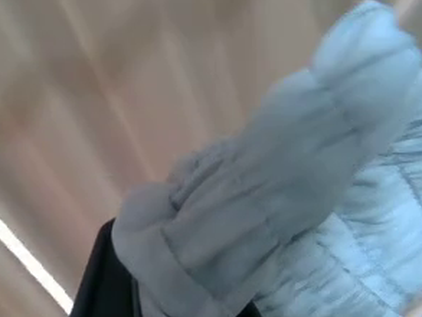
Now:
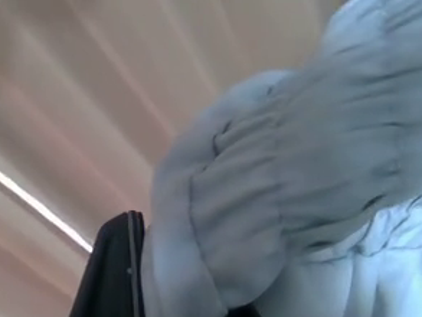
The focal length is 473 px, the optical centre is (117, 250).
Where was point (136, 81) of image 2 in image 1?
[147, 156]
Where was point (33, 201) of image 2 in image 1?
[26, 250]
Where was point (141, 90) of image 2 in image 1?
[151, 164]
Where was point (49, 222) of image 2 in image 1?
[37, 272]
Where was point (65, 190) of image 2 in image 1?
[59, 245]
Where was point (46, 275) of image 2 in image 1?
out of view
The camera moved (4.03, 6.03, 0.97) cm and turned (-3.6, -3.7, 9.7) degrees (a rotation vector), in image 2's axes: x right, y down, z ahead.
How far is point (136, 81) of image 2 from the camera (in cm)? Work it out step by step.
In image 1: (147, 156)
Lens distortion: small
With the camera's turn undone = (147, 156) rotated by (3.6, 3.7, -9.7) degrees = (159, 118)
Shift in y = 118 − 81 = 37 px
Pixels from centre = 118 − 250 = -132 px
Depth = (focal length × move down − pixels from centre × move ahead) / shift = (473 × 6.03 − (-132) × 0.97) / 37 = (2852.19 − (-128.04)) / 37 = 2980.23 / 37 = 80.5 cm
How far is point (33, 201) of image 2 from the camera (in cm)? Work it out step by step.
In image 1: (26, 250)
Lens distortion: small
With the camera's turn undone = (26, 250) rotated by (3.6, 3.7, -9.7) degrees = (56, 233)
Shift in y = 233 − 201 = 32 px
Pixels from centre = 233 − 250 = -17 px
Depth = (focal length × move down − pixels from centre × move ahead) / shift = (473 × 6.03 − (-17) × 0.97) / 32 = (2852.19 − (-16.49)) / 32 = 2868.68 / 32 = 89.6 cm
